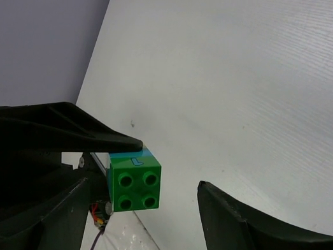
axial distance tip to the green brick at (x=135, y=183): 0.6 cm
